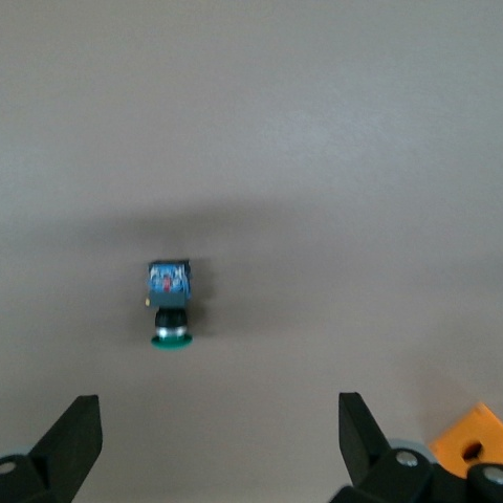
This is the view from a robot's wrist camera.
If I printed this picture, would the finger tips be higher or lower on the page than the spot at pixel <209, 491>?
In the picture, the finger tips appear higher than the spot at pixel <209, 491>.

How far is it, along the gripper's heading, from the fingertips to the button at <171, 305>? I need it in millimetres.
That'd be 189 millimetres.

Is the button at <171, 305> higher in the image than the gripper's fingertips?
Yes.

